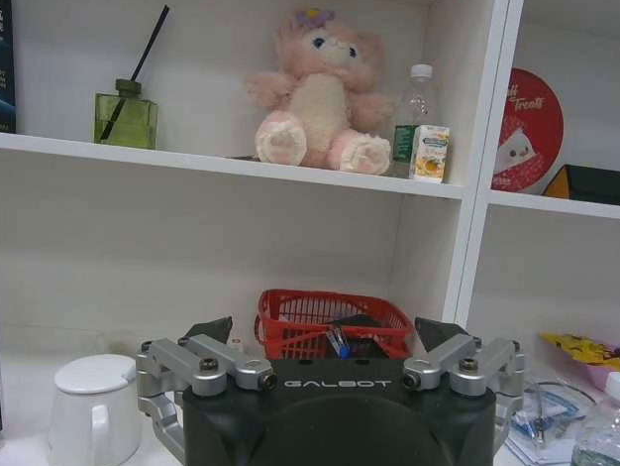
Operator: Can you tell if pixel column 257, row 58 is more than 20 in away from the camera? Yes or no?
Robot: Yes
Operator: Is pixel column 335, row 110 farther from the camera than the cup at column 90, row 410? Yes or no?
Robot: Yes
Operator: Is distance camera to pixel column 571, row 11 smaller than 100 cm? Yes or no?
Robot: Yes
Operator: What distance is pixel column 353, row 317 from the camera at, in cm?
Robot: Approximately 75.2 cm
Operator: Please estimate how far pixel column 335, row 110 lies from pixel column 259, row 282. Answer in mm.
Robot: Approximately 351 mm
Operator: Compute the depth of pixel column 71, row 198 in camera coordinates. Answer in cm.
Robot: Approximately 69.6 cm
